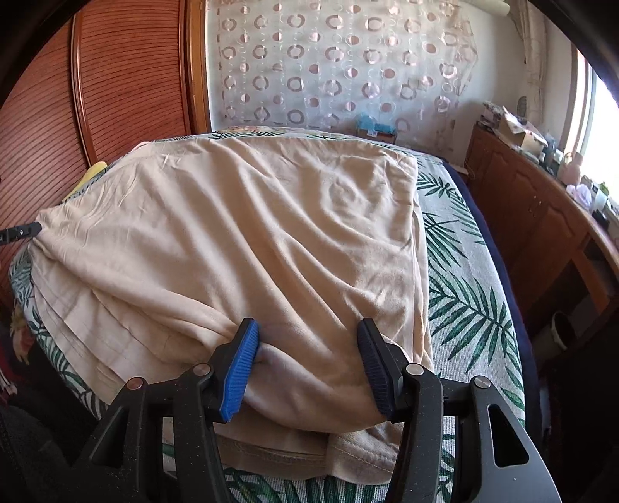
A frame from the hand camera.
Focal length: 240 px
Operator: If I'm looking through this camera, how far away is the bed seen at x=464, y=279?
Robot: ~17.3 cm
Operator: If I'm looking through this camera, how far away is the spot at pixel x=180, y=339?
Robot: ~12.2 cm
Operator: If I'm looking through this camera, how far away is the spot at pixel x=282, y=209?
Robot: ~20.0 cm
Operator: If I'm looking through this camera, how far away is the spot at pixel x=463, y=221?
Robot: ~23.1 cm
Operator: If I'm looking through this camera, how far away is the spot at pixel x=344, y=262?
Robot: ~15.6 cm
